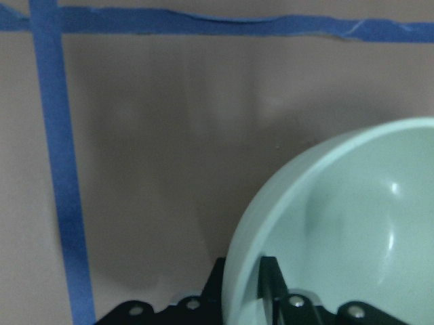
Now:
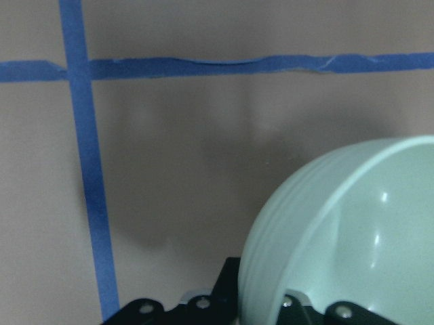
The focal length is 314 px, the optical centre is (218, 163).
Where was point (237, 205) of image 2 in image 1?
[239, 196]
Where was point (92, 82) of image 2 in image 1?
[63, 35]
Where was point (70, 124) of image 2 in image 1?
[34, 88]
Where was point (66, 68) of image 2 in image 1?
[28, 15]
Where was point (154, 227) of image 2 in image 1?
[139, 220]
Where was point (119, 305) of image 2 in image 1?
[95, 311]
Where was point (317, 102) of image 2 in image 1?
[338, 76]
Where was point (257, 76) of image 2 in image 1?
[269, 40]
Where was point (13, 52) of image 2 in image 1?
out of view
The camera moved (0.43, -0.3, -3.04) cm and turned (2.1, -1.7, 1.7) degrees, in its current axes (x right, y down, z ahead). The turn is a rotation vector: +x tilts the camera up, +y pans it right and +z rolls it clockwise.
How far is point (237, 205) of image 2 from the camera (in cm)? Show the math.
Same point in image 1: (239, 196)
Lens distortion: small
With the camera's turn undone = (239, 196) rotated by (-2.1, 1.7, -1.7) degrees = (250, 207)
Disparity in x = 250 - 237 = 13 px
Pixels from centre = 250 - 218 = 32 px
Depth = (focal length * move right - pixels from centre * move ahead) / disparity = (314 * 0.43 - 32 * (-3.04)) / 13 = (135.02 - (-97.28)) / 13 = 232.3 / 13 = 17.9 cm
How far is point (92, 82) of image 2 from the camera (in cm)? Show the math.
Same point in image 1: (63, 35)
Lens distortion: small
With the camera's turn undone = (63, 35) rotated by (-2.1, 1.7, -1.7) degrees = (73, 54)
Disparity in y = 54 - 82 = -28 px
Pixels from centre = 54 - 163 = -109 px
Depth = (focal length * move down - pixels from centre * move ahead) / disparity = (314 * (-0.3) - (-109) * (-3.04)) / (-28) = (-94.2 - 331.36) / (-28) = -425.56 / (-28) = 15.2 cm
